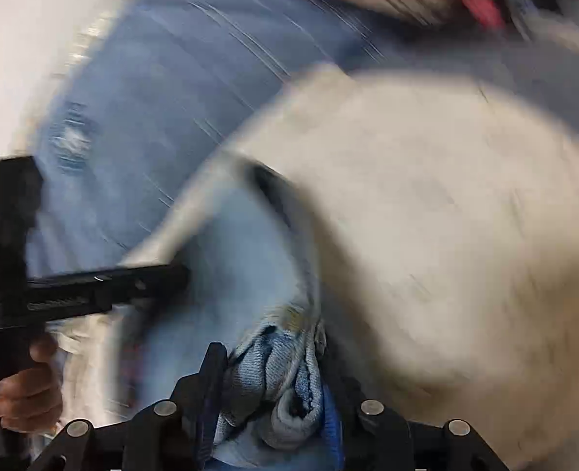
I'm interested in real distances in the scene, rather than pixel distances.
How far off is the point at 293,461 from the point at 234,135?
48.5cm

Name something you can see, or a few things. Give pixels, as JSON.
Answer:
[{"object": "jeans", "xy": [250, 290]}]

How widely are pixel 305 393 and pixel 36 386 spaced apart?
149mm

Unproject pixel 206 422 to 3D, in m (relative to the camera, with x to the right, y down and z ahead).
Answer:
(-0.024, 0.054, 0.072)

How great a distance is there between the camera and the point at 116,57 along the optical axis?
0.44 m

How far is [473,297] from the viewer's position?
110 millimetres

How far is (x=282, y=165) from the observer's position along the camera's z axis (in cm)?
27.9

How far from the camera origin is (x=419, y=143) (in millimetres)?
177

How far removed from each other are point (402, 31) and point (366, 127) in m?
0.34

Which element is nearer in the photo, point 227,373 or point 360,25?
point 227,373

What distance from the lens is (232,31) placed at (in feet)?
1.38

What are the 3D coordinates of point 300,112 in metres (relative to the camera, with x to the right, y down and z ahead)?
(0.016, -0.151, 0.346)

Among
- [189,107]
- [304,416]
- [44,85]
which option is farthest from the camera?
[44,85]

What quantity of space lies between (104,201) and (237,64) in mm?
381

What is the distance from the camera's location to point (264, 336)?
0.11 metres

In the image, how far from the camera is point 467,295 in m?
0.11

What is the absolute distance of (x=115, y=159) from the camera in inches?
20.21

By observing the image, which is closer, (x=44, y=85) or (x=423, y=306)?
(x=423, y=306)
